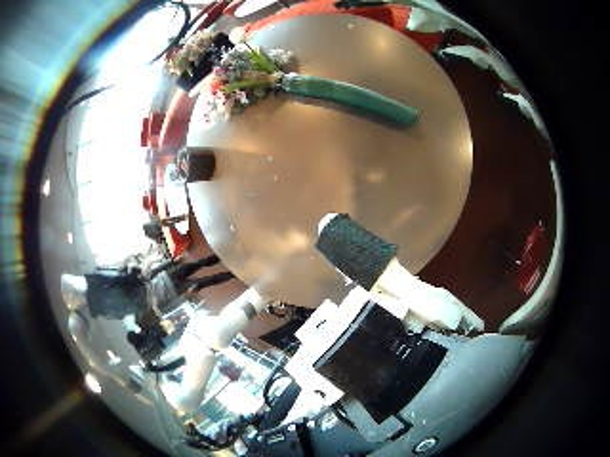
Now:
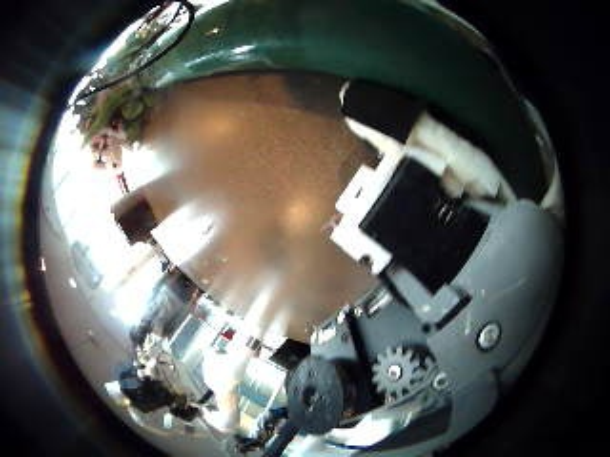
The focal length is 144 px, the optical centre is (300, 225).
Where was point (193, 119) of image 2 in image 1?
[295, 108]
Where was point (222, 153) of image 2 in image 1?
[304, 119]
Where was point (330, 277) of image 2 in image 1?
[337, 164]
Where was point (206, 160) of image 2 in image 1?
[296, 121]
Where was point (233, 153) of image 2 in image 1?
[309, 119]
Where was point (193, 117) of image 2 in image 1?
[295, 107]
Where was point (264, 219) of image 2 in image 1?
[314, 140]
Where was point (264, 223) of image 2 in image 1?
[313, 142]
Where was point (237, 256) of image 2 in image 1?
[290, 168]
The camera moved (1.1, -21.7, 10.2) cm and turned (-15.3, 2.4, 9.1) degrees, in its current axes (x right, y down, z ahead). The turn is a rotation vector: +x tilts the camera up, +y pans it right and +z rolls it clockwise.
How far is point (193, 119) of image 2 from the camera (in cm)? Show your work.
Match in image 1: (295, 108)
Lens distortion: too large to triangulate
Estimated depth ≈ 6.7 cm
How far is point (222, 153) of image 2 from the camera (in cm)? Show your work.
Match in image 1: (304, 119)
Lens distortion: too large to triangulate
Estimated depth ≈ 7.6 cm
